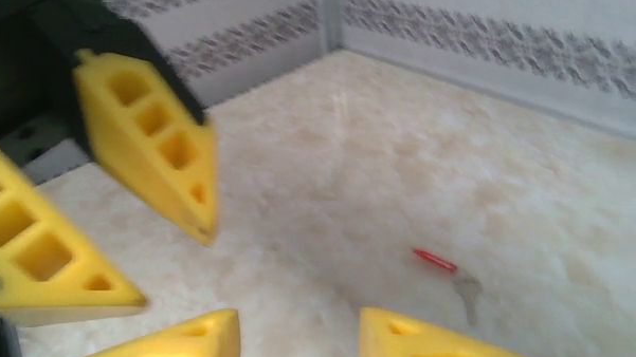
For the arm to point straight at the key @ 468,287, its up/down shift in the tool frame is 8 inches down.
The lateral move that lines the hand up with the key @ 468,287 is 6 inches to the right.
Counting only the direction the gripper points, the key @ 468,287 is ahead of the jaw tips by 9 inches.
